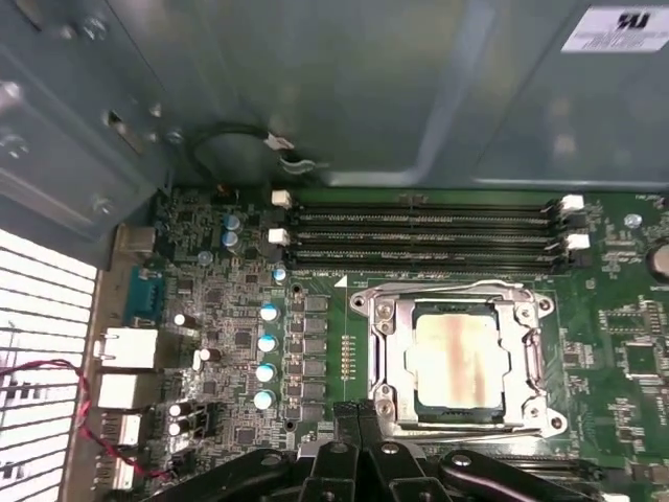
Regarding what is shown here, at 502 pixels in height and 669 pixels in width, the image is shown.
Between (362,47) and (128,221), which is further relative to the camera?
(128,221)

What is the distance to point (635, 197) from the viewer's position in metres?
0.22

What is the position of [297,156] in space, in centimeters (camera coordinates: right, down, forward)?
(-1.7, -4.9, 20.4)

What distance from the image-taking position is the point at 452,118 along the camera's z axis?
0.554 ft

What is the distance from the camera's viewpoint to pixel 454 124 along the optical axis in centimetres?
17.3

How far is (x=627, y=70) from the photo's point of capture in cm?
13.8

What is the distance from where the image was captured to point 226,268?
219 millimetres

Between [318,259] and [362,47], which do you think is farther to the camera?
[318,259]

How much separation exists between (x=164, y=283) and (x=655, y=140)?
0.790ft

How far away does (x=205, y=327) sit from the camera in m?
0.21

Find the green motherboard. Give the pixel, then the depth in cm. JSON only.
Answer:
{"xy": [230, 314], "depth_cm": 21.2}

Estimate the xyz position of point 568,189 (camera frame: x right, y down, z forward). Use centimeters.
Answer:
(12.8, -3.5, 22.3)

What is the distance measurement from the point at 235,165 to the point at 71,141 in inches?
3.33

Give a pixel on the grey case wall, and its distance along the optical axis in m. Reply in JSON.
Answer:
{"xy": [314, 84], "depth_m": 0.153}

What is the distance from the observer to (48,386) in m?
0.15

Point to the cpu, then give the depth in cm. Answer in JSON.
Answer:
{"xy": [456, 355], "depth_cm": 19.6}

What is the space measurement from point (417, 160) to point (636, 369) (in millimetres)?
148

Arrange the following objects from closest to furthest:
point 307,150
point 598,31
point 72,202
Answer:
point 598,31 → point 72,202 → point 307,150

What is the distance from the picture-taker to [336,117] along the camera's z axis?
17.3 cm

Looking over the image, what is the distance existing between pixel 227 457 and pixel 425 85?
0.18 metres
